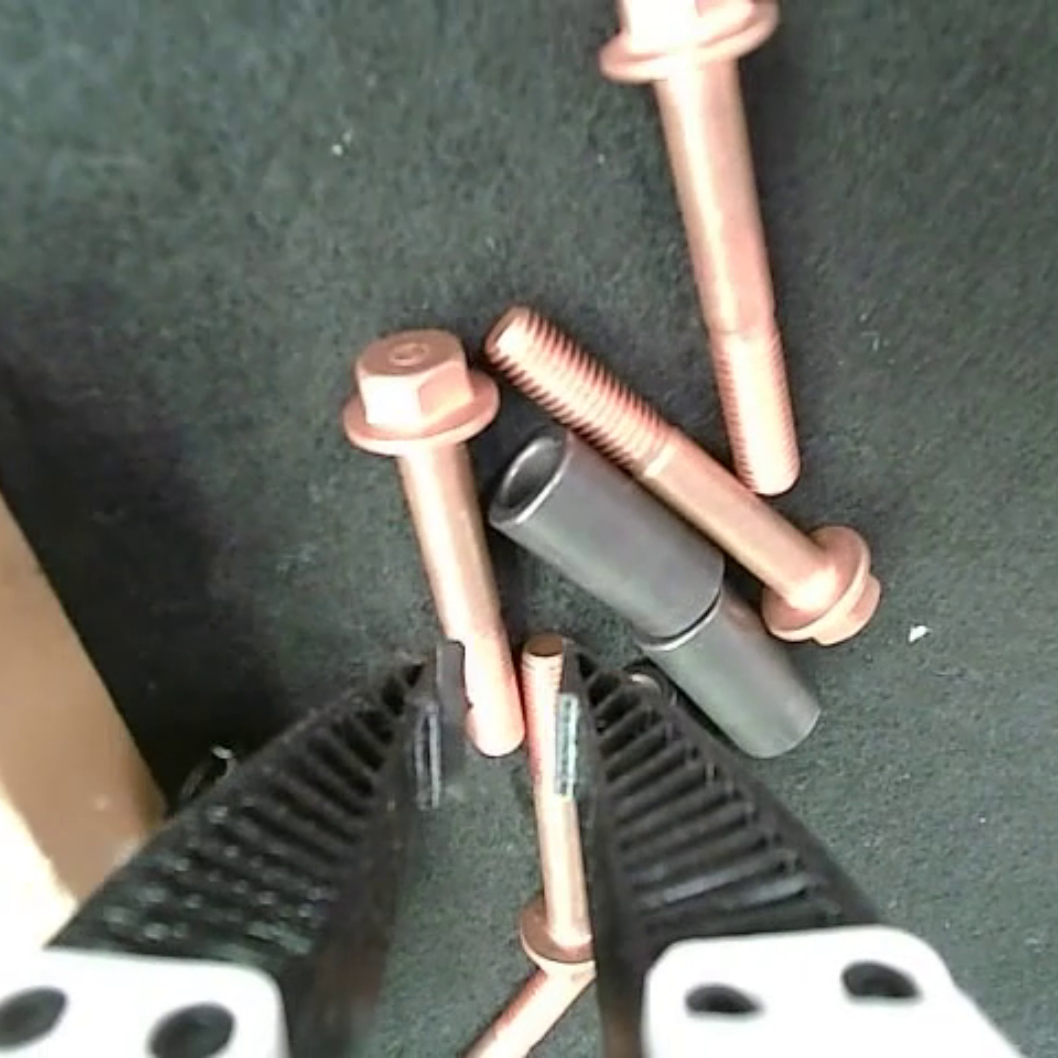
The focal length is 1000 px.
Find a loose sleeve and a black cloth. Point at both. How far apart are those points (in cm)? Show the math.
Loose sleeve: pixel (605, 523), depth ≈ 16.2 cm
Black cloth: pixel (1003, 285), depth ≈ 16.7 cm
Difference across the image ≈ 7.7 cm
Depth difference = 16.7 - 16.2 = 0.5 cm
Distance = √(difference across the image² + depth difference²) = √(7.7² + 0.5²) = 7.7 cm
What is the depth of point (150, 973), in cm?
7.6
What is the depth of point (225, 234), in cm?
14.3
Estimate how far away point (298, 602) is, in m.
0.18
